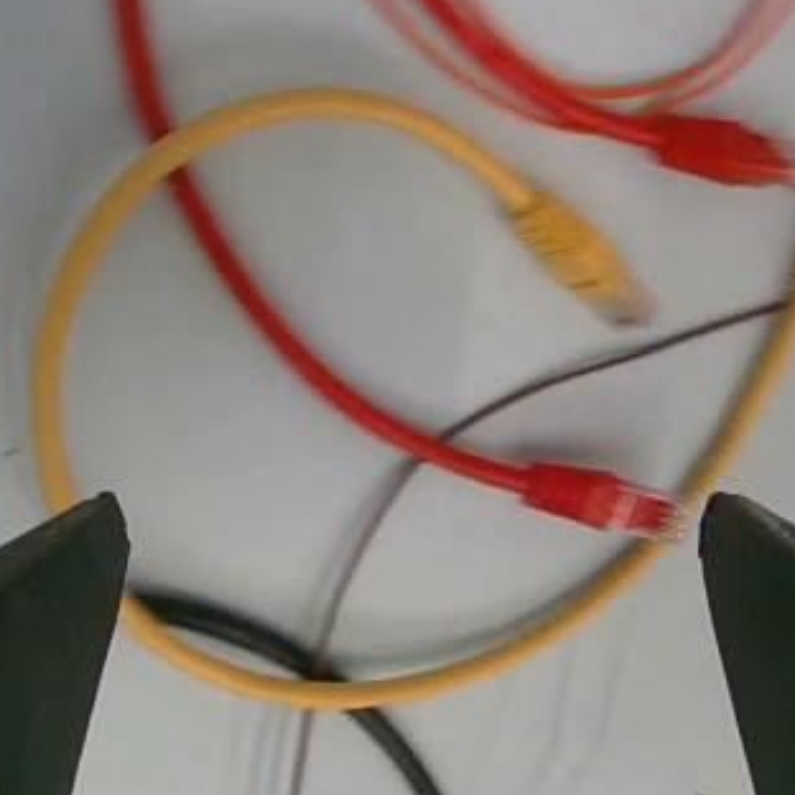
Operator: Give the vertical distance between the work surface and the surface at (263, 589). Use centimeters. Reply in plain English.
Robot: Its height is 0.0 centimetres.
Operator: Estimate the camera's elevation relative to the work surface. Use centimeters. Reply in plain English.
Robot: It's 20.0 centimetres up.
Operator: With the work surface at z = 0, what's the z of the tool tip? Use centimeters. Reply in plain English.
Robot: The tips are 7.4 centimetres up.
